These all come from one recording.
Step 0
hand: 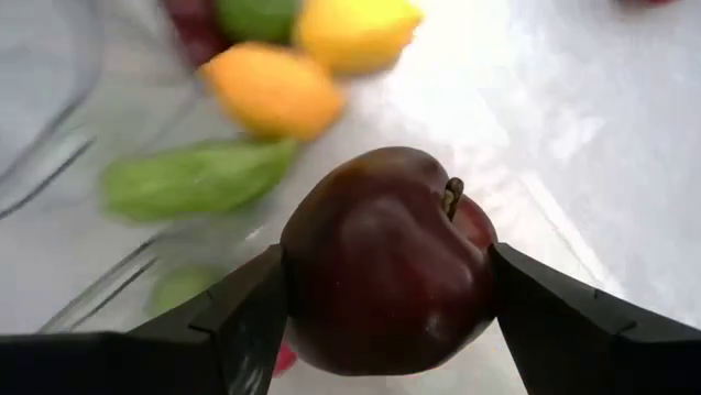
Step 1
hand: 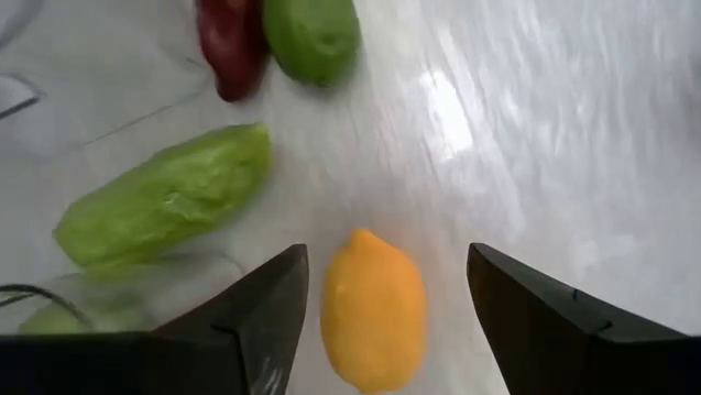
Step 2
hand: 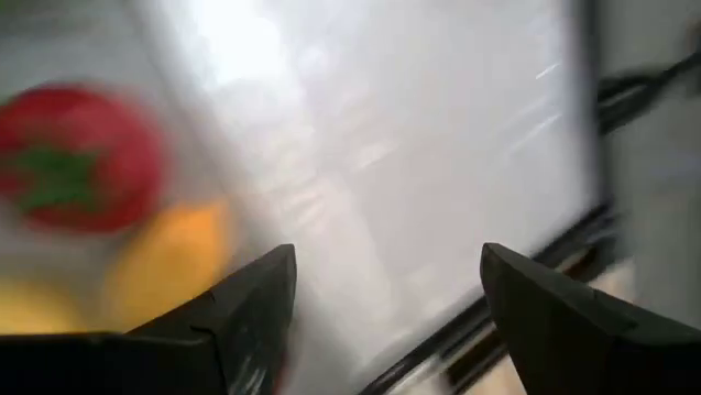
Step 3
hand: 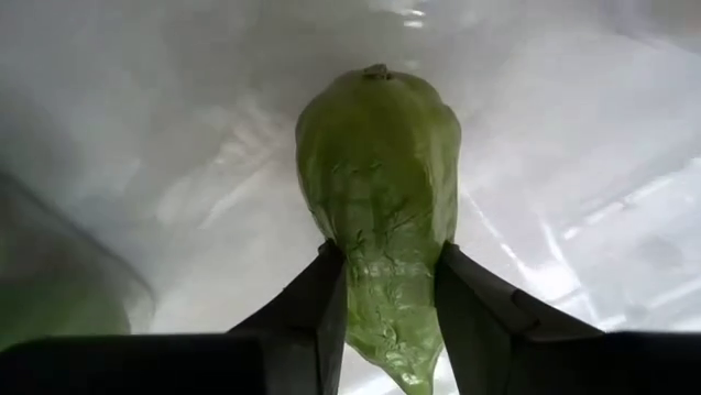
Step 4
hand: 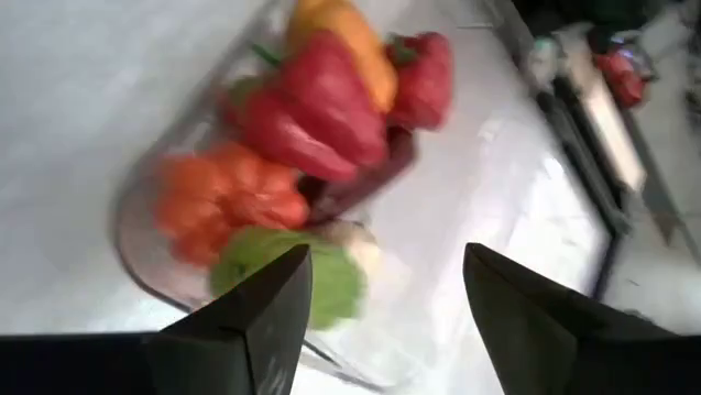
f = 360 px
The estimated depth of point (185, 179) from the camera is 19.9 cm.
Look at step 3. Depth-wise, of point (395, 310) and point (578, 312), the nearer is point (395, 310).
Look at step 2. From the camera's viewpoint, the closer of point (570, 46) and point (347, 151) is point (347, 151).
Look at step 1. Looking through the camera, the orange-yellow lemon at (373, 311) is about 14.8 cm away.
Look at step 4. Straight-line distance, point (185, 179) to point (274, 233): 6.3 cm.
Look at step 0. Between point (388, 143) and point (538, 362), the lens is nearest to point (538, 362).
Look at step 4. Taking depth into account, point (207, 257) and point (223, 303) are 14.0 cm apart.
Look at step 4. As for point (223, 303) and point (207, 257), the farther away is point (207, 257).
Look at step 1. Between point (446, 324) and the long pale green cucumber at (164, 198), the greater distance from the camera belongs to point (446, 324).
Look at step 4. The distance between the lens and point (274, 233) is 18.0 cm.
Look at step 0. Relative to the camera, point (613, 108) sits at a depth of 23.6 cm.
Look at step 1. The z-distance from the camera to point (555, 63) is 18.9 cm.
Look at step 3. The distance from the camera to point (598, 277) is 22.9 cm.
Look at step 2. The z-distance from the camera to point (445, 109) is 30.2 cm.
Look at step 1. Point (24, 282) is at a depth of 24.8 cm.
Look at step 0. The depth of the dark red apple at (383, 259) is 8.6 cm.
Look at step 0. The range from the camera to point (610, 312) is 6.4 cm.
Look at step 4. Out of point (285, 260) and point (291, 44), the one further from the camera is point (291, 44).
